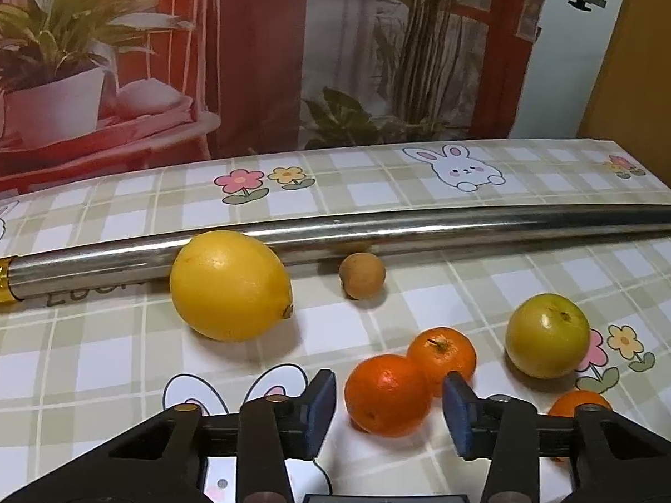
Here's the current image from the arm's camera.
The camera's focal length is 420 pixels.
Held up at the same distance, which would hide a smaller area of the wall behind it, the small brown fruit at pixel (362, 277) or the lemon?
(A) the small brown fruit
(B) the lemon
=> A
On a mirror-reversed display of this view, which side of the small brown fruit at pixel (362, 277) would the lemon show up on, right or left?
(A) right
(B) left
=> A
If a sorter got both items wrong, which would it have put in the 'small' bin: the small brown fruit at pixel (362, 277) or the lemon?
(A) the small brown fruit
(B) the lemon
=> B
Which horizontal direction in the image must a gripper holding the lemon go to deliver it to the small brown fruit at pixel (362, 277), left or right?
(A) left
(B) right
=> B
